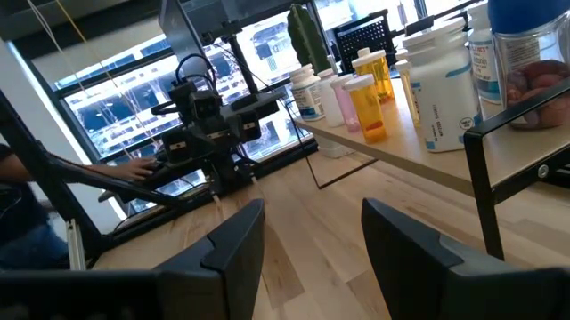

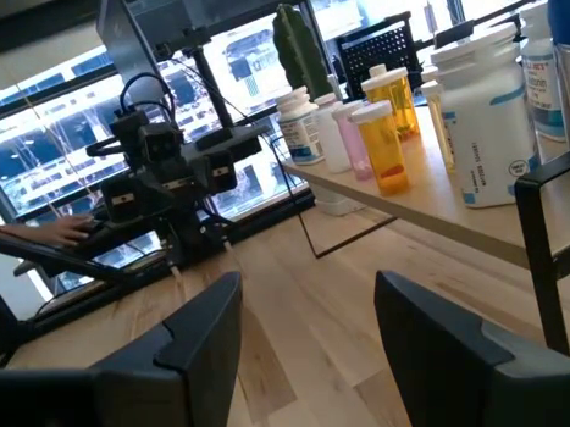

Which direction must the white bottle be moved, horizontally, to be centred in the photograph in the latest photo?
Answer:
Left.
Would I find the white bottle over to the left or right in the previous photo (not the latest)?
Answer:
Right.
